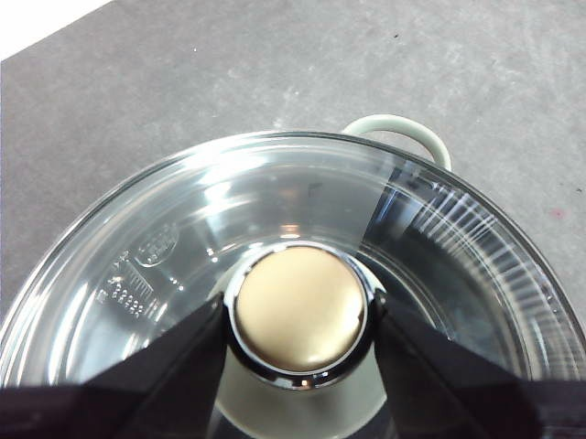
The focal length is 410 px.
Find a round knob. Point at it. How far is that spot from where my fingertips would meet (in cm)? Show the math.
Where the fingertips would meet: pixel (299, 304), depth: about 13.3 cm
Round knob: pixel (299, 302), depth: about 11.2 cm
Forward = object depth - fingertip depth = 11.2 - 13.3 = -2.1 cm
Right of the fingertips: about 0.0 cm
Down from the fingertips: about -0.5 cm
Total distance = sqrt(forward^2 + right^2 + down^2) = sqrt((-2.1)^2 + 0.0^2 + (-0.5)^2) = 2.2 cm
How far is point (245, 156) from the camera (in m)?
0.232
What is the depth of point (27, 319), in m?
0.184
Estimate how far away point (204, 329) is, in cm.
10.2
